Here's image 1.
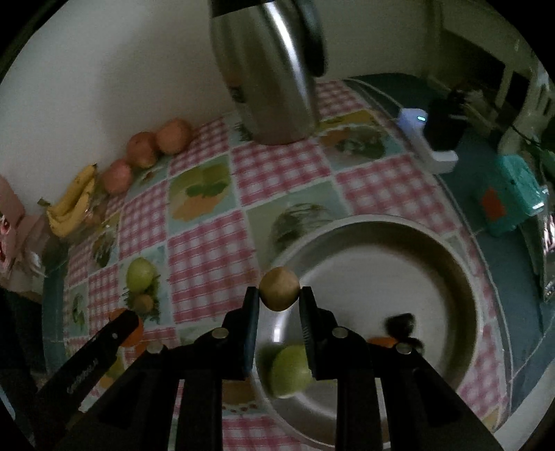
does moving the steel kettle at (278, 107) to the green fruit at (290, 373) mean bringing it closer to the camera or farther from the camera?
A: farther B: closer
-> B
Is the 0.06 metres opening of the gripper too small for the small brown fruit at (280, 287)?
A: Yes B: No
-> B
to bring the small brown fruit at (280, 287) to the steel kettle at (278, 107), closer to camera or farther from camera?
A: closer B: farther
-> B
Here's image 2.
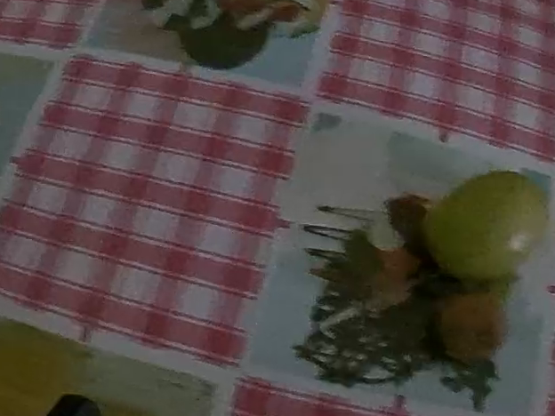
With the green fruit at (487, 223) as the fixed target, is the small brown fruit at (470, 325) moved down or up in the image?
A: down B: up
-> B
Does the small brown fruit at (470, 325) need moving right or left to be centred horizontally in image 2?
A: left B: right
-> A
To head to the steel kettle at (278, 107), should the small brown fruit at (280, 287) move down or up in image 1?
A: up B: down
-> A
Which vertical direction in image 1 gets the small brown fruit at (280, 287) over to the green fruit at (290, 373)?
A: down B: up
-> A
